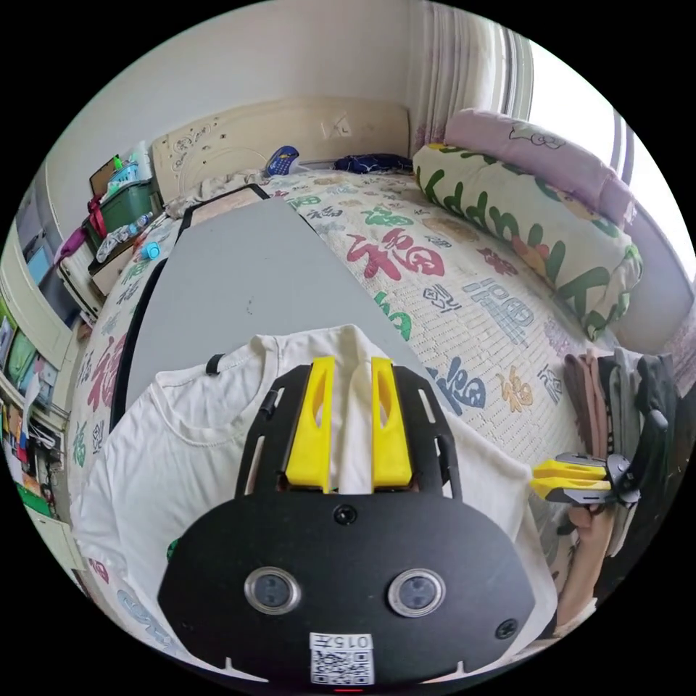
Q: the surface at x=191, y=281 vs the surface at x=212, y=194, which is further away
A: The surface at x=212, y=194
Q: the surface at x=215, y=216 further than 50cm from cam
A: Yes
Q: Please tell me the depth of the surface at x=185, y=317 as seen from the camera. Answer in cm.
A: 56.0cm
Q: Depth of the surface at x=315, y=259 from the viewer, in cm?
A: 71.0cm
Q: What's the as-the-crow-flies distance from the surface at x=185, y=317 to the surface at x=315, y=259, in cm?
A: 51.8cm
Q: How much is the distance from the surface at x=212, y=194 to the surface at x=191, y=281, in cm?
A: 182.2cm
